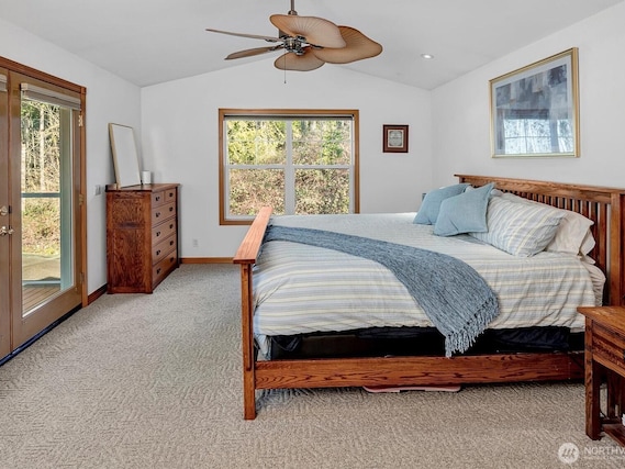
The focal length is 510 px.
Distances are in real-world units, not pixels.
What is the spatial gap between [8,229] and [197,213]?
3339 millimetres

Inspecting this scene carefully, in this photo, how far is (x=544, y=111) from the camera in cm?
380

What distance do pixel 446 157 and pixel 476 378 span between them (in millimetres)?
3847

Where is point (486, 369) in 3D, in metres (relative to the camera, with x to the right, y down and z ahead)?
(0.90, 0.70, 2.67)

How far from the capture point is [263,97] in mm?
6459

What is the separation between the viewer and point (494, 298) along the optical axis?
8.69 ft

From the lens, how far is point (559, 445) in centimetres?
223

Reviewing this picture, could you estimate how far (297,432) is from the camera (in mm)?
2357

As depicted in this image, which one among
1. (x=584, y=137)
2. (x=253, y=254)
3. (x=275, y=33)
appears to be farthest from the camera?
(x=275, y=33)

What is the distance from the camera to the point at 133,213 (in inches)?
196

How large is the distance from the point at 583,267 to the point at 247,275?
1.81 meters

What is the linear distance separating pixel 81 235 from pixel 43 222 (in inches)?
24.9

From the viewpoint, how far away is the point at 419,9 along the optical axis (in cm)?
393

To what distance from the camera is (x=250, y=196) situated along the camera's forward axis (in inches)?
264

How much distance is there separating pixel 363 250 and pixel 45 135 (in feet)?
8.60

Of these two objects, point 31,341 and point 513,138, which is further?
point 513,138

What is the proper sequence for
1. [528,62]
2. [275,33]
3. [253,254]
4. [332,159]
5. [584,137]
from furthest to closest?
[332,159], [275,33], [528,62], [584,137], [253,254]

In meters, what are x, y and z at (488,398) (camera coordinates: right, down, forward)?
(0.91, 0.85, 2.68)

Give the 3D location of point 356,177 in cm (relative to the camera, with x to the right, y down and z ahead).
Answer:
(57, -74, 665)

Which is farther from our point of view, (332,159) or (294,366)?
(332,159)

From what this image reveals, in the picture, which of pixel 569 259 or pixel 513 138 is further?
pixel 513 138

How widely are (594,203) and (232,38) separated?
143 inches

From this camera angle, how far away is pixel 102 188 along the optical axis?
5.00 m
